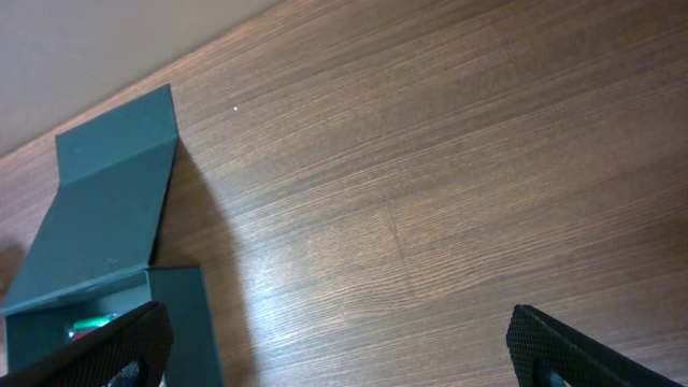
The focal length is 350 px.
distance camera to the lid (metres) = 0.38
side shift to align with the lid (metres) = 0.27 to the left
